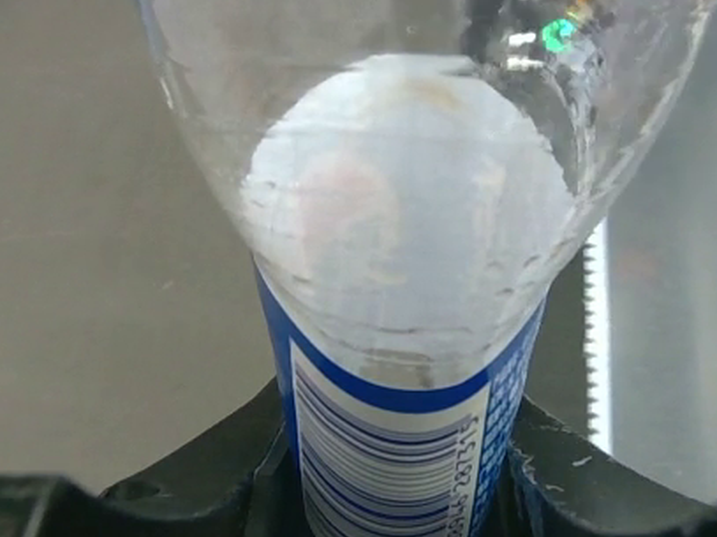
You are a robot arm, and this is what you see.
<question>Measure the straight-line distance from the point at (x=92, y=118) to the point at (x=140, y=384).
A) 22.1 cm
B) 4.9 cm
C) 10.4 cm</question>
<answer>A) 22.1 cm</answer>
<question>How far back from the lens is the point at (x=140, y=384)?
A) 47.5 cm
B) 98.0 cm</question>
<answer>A) 47.5 cm</answer>
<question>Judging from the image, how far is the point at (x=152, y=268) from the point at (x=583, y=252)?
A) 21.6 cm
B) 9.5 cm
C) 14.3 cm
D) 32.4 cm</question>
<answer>D) 32.4 cm</answer>
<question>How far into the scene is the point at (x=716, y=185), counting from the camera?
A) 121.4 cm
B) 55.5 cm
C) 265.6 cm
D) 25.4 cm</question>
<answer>B) 55.5 cm</answer>
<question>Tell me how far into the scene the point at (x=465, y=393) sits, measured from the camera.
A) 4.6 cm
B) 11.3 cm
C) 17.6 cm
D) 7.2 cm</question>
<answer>D) 7.2 cm</answer>
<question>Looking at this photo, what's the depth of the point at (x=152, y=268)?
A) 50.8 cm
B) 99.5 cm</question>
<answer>A) 50.8 cm</answer>
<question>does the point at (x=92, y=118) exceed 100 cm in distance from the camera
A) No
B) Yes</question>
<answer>A) No</answer>
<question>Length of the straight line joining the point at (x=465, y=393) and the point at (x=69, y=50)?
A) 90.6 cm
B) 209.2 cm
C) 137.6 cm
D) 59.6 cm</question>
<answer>D) 59.6 cm</answer>
